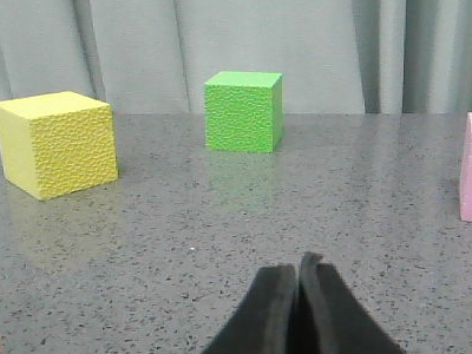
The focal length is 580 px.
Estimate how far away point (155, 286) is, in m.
0.304
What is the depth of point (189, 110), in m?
0.644
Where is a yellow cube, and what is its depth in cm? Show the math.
Position in the image: (56, 142)
Edge pixels: (0, 154), (114, 135)
Size in pixels = sqrt((114 - 0)^2 + (154 - 135)^2) = 116 px
Real size ≈ 8.5 cm
Depth = focal length * real size / size in pixels = 580 * 8.5 / 116 = 42.5 cm
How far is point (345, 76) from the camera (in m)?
0.641
